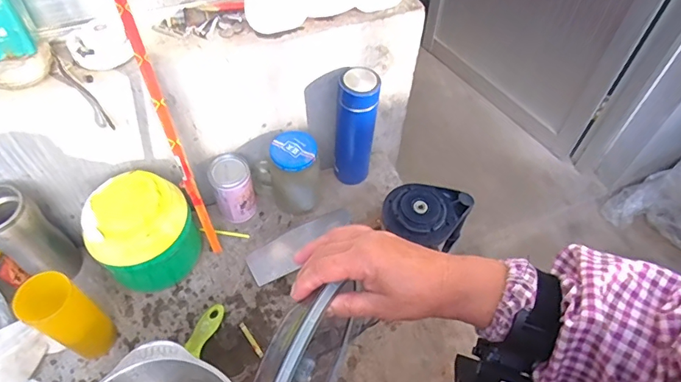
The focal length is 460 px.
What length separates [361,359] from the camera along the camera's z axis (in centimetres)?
69.5

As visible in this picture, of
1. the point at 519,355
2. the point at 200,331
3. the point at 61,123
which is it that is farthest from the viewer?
the point at 200,331

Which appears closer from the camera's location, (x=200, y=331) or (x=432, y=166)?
(x=200, y=331)

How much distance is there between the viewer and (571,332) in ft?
1.076

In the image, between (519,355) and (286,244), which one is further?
(286,244)

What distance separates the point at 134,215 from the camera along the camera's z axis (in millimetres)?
634

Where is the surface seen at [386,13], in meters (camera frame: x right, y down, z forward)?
(0.069, -0.268, 0.696)

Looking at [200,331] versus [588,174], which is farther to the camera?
[588,174]

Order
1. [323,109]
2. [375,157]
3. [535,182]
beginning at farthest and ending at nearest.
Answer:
[535,182]
[375,157]
[323,109]

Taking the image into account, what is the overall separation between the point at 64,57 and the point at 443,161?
57.44 inches

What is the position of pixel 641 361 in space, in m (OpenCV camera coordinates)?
(0.207, 0.117, 0.324)

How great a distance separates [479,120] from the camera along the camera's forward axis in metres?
1.965

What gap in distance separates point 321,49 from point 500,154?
1.258 metres

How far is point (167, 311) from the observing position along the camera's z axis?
733 mm

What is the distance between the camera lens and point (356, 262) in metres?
0.367

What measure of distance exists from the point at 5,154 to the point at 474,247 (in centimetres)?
127.5

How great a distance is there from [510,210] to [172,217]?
1299 mm

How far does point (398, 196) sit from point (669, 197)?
4.631 feet

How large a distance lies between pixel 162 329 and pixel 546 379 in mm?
572

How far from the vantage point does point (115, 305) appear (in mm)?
738

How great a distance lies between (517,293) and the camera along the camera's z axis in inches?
13.77

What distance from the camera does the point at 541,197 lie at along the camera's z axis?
1.712 metres

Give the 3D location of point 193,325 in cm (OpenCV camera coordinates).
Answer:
(-22.9, 21.0, 72.1)
